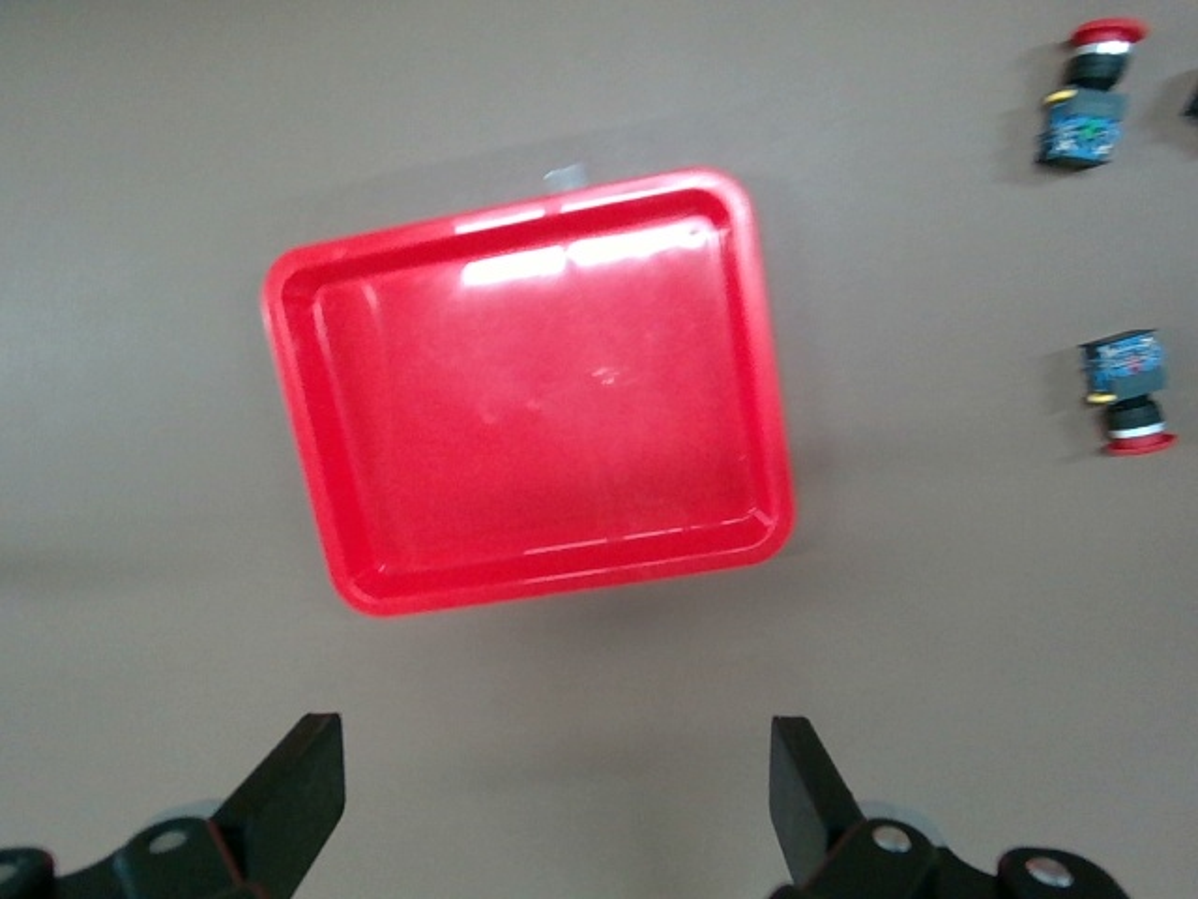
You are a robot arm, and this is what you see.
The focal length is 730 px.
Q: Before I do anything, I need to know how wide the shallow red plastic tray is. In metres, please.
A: 0.329
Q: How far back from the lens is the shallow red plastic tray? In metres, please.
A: 0.513
